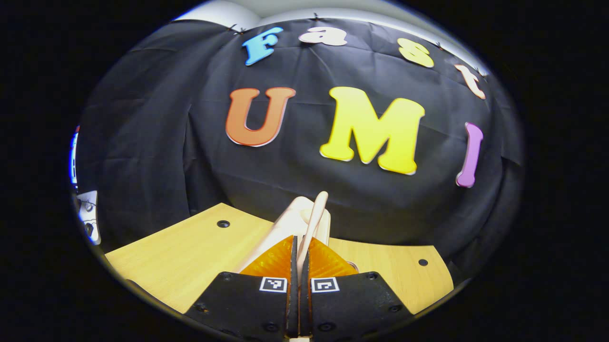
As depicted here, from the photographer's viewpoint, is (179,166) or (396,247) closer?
(396,247)

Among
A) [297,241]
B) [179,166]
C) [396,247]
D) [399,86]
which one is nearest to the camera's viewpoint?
[297,241]

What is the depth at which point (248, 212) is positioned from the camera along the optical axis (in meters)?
0.602

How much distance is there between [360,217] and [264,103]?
1.981ft

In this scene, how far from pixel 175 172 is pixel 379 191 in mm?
889

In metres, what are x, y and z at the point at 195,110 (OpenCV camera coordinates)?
(-0.534, -0.352, 0.544)

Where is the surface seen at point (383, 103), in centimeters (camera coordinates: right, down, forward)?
(26.4, -26.1, 40.2)

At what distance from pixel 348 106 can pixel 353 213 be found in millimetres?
411

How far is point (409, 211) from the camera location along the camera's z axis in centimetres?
42.5

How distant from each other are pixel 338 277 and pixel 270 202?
1.713 ft

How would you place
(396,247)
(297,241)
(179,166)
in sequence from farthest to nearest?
(179,166), (396,247), (297,241)

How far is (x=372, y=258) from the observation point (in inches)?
16.22

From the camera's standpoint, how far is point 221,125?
0.570 metres

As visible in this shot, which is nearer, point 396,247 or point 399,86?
point 399,86

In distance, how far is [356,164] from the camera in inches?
18.14

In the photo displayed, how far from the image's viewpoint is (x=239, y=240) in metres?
0.418

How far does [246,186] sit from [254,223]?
173mm

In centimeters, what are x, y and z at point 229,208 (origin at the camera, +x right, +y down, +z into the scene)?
(-33.6, 18.0, 60.5)

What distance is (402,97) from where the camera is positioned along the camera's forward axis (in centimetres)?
37.5

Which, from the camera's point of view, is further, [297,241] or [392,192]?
[392,192]

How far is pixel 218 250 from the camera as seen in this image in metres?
0.339

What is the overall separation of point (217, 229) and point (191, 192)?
39.3cm

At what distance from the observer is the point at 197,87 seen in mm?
512
